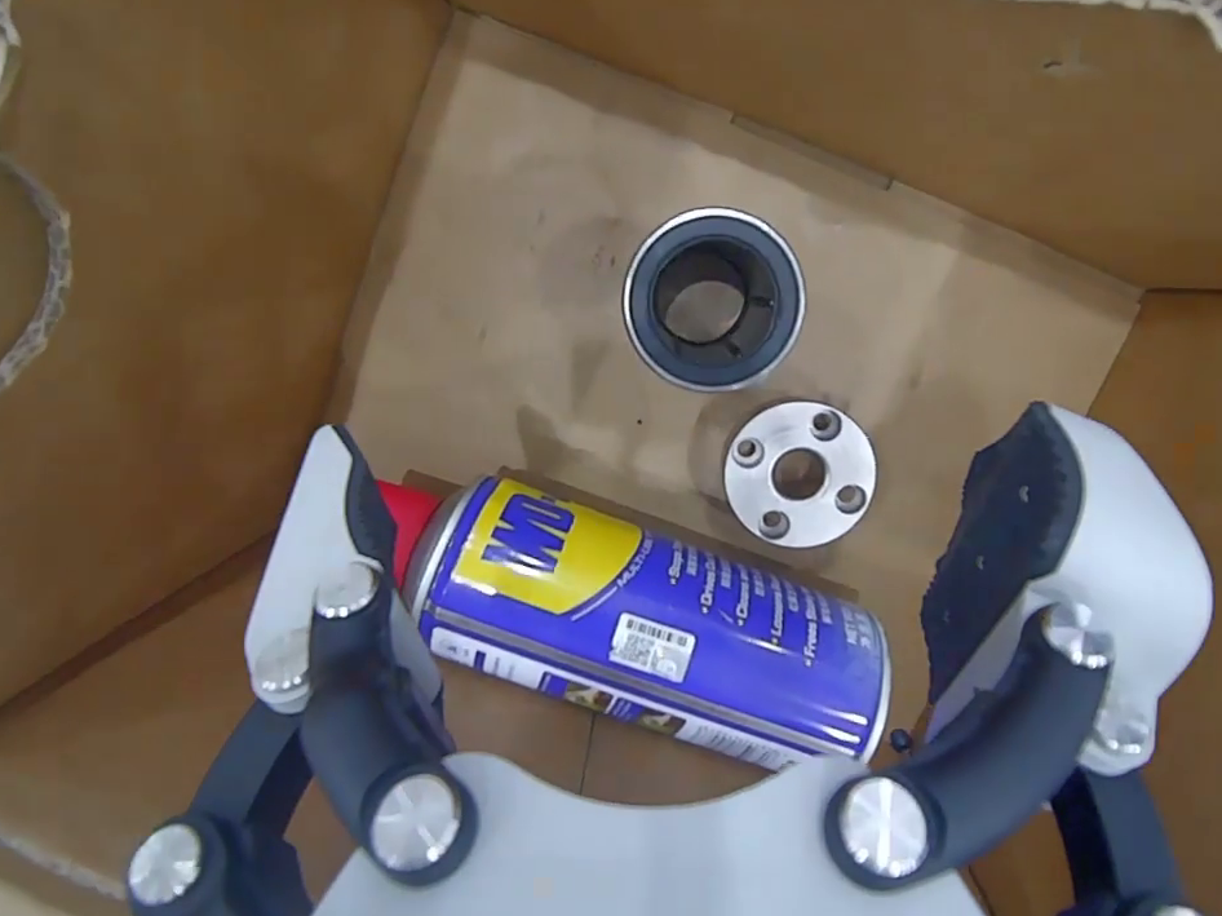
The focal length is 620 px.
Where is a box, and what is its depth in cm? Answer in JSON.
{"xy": [340, 65], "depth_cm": 17.4}
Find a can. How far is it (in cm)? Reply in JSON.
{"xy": [540, 591], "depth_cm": 19.5}
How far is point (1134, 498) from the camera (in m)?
0.077
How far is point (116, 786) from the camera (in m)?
0.133
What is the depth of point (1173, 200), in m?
0.153
